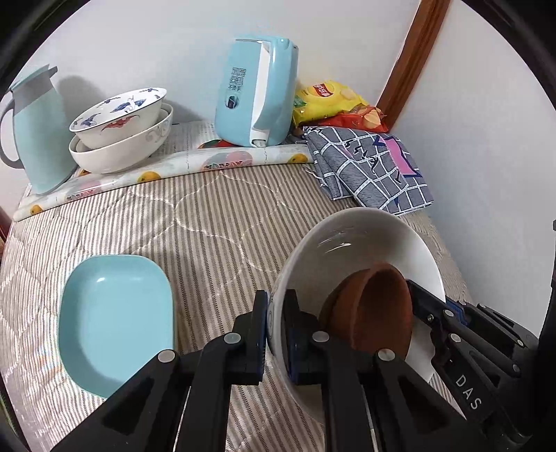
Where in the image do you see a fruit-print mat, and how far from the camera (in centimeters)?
[167, 170], 27.5 centimeters

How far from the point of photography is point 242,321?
9.2 centimetres

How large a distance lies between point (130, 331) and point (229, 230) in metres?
0.170

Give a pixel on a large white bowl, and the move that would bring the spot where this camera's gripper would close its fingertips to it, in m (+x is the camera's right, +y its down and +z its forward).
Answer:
(361, 243), offset (0.055, -0.033, -0.004)

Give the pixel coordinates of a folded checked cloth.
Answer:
[368, 167]

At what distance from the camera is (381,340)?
112mm

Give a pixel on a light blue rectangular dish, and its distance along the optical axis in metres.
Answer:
[115,327], 0.165 metres

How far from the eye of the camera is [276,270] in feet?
0.817

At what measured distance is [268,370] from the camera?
187 mm

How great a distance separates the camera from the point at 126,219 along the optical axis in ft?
0.787

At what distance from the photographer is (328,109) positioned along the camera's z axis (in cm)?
37.3

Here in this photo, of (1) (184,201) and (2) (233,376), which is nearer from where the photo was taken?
(2) (233,376)

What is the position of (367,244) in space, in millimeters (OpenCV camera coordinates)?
(60, 2, 128)

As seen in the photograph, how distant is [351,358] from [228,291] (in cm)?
17.7

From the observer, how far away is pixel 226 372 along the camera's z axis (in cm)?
6.2

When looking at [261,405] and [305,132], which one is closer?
[261,405]

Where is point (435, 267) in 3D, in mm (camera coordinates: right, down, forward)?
(108, 17, 112)

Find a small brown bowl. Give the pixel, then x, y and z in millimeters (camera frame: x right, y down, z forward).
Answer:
(375,313), at (65, 46, 121)

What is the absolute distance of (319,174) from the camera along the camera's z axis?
0.342m

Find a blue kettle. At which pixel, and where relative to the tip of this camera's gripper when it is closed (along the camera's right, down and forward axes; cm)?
(257, 94), offset (-2.5, -25.8, 13.7)

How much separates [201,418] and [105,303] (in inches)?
8.27

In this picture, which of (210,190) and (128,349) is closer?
(128,349)

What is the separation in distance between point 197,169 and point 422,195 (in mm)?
435
